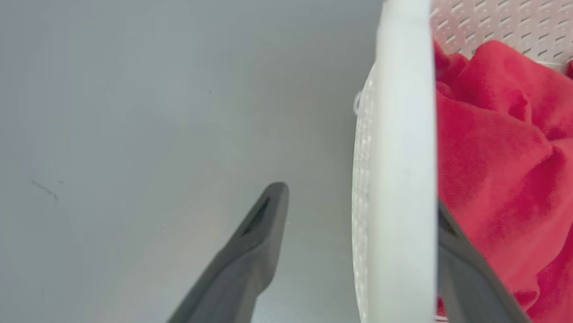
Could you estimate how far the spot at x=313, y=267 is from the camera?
0.198 metres

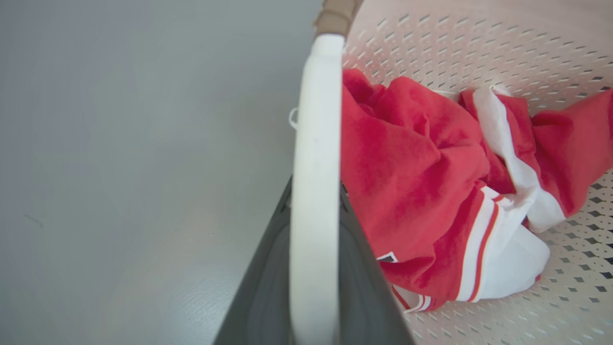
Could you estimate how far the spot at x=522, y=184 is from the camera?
0.191 metres

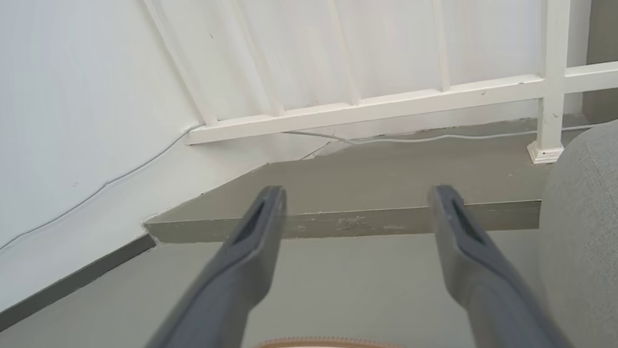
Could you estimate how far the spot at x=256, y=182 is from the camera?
1.033 metres

